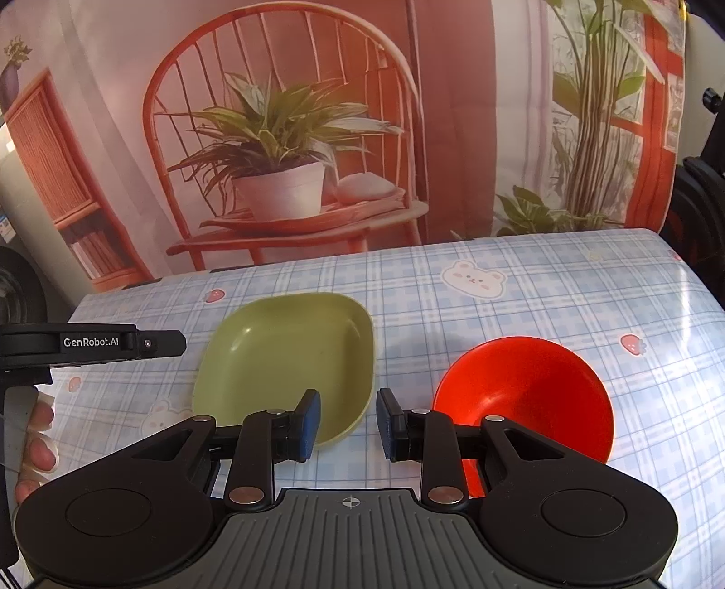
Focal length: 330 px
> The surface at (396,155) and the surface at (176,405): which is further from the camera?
surface at (396,155)
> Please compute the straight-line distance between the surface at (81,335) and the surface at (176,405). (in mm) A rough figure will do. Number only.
175
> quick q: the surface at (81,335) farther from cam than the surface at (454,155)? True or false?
false
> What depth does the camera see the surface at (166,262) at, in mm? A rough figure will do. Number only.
593
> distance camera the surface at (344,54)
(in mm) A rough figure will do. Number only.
338
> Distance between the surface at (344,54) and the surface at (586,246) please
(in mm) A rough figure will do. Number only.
387
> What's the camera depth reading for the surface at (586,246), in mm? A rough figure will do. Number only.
334
